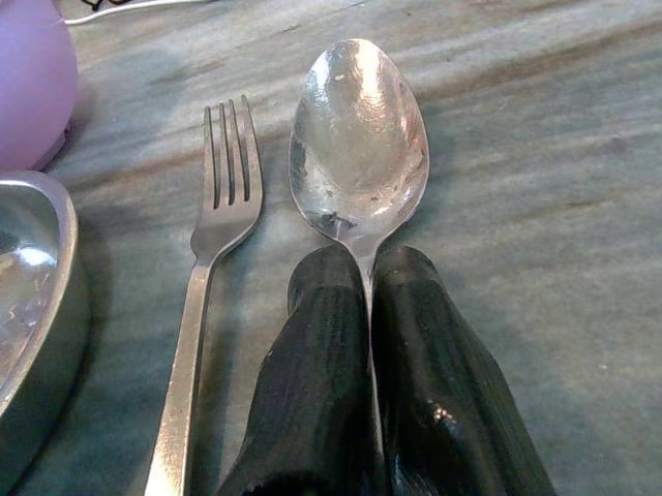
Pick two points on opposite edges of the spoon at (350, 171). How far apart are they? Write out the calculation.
True size ≈ 4.5 cm
Endpoints: (288, 152), (422, 194)
Apparent size = √((422 − 288)² + (194 − 152)²) = 140 px
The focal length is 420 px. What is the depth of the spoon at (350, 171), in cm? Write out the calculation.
Depth = focal length × true size / apparent size = 420 × 4.5 / 140 = 13.5 cm
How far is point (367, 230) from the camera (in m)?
0.12
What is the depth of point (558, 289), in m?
0.09
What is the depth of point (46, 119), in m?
0.18
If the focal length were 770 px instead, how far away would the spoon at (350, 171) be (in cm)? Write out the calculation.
Depth = focal length × true size / apparent size = 770 × 4.5 / 140 = 24.8 cm
